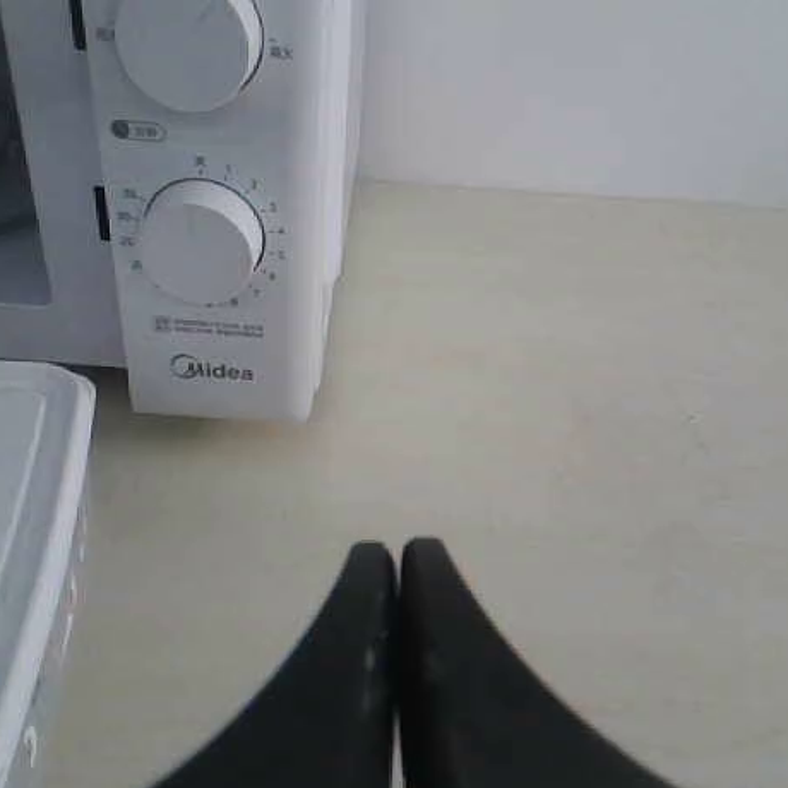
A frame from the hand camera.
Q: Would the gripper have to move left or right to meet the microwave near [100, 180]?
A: left
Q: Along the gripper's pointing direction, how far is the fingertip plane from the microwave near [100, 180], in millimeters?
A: 252 mm
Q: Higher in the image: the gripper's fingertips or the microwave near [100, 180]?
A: the microwave near [100, 180]
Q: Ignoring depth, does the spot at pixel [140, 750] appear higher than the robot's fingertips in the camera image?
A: no
